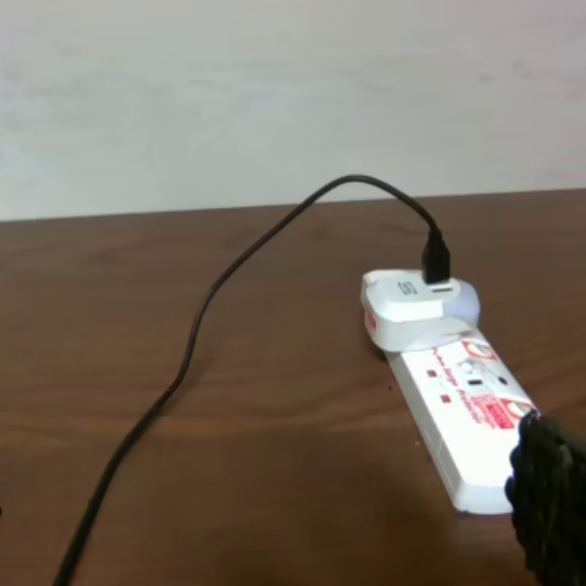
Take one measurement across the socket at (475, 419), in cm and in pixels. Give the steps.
Physical size ≈ 6.5 cm
Edge pixels: (424, 443), (527, 396)
Size in the image = √((527 - 424)² + (443 - 396)²) = 113 px
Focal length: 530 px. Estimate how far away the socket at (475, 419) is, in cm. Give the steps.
Depth = focal length × physical size / size in the image = 530 × 6.5 / 113 = 30.5 cm
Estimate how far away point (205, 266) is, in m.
0.50
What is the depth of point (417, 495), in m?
0.28
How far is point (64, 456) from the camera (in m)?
0.31
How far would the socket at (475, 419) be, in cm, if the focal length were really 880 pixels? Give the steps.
Depth = focal length × physical size / size in the image = 880 × 6.5 / 113 = 50.6 cm
